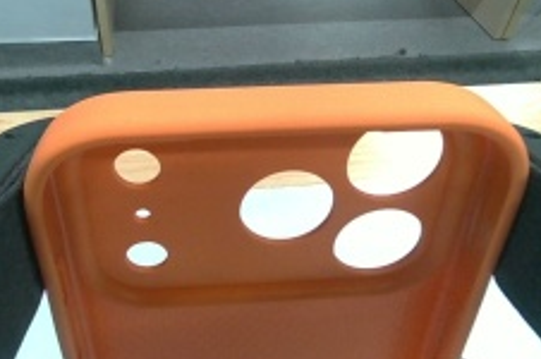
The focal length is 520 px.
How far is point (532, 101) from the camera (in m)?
0.362
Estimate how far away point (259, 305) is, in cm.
9.0
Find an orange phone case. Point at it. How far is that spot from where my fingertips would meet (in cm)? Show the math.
Where the fingertips would meet: at (256, 151), depth ≈ 11.4 cm
Orange phone case: at (247, 319), depth ≈ 9.1 cm
Ahead = object depth − fingertip depth = 9.1 − 11.4 = -2.3 cm
Right of the fingertips ≈ -0.3 cm
Down from the fingertips ≈ 2.8 cm
Total distance = √(ahead² + right² + down²) = √((-2.3)² + (-0.3)² + 2.8²) = 3.6 cm
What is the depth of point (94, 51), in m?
1.436
